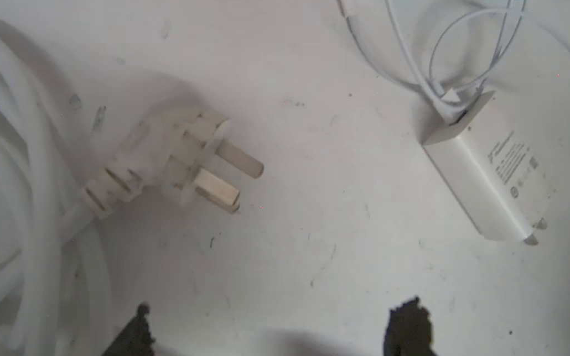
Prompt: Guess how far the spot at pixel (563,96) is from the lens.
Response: 26.8 centimeters

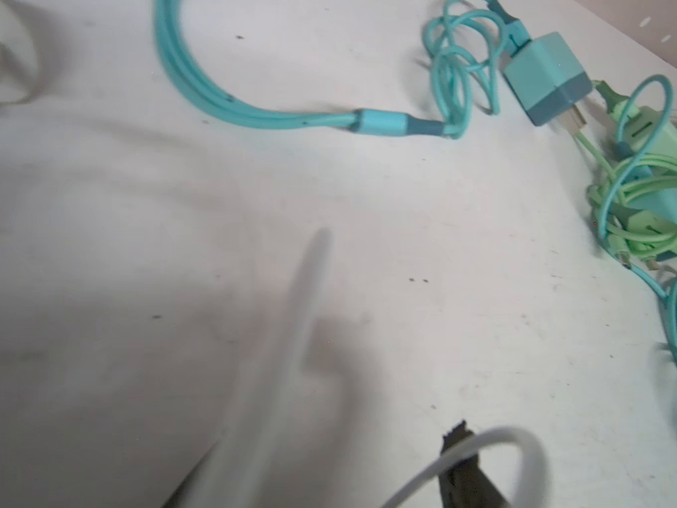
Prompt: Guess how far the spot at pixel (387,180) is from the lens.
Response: 15.3 centimeters

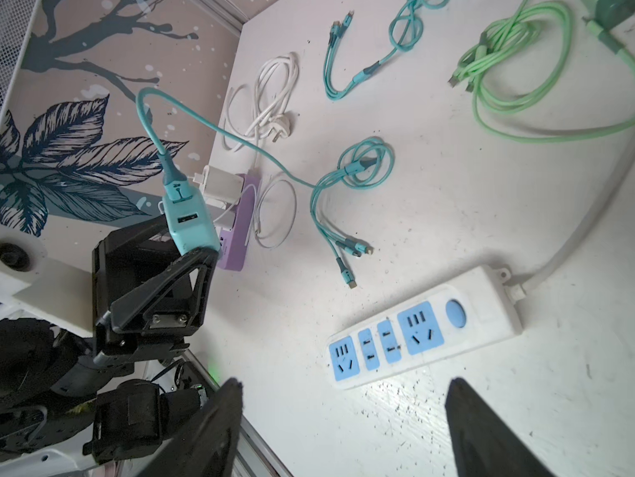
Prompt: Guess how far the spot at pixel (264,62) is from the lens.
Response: 59.4 centimeters

